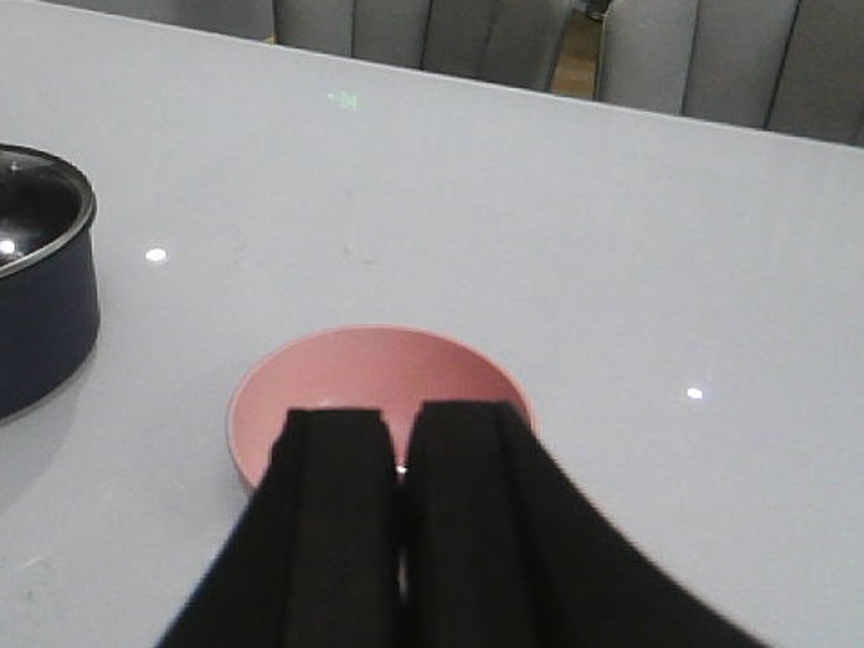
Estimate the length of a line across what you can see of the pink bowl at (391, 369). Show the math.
Real size ~ 13.1 cm
Opposite edges: (229, 415), (513, 381)
Size in pixels = sqrt((513 - 229)**2 + (415 - 381)**2) = 286 px
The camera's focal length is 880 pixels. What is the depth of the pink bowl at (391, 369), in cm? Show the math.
Distance = focal length * real size / size in pixels = 880 * 13.1 / 286 = 40.3 cm
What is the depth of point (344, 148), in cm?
77.4
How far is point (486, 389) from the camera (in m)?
0.42
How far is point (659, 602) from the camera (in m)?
0.07
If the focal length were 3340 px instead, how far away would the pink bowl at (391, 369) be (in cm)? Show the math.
Distance = focal length * real size / size in pixels = 3340 * 13.1 / 286 = 153.0 cm
